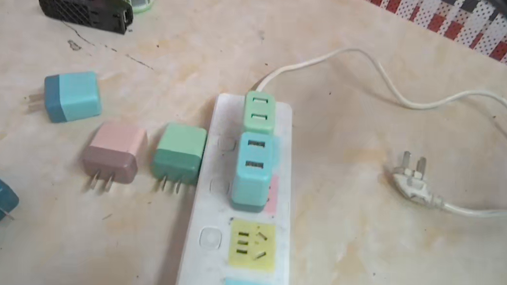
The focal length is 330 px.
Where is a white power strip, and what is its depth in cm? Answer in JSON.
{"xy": [205, 269], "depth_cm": 23.0}
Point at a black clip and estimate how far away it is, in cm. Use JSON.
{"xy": [81, 4], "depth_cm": 40.0}
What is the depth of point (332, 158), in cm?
34.2
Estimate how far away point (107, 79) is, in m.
0.369
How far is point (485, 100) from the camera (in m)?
0.431
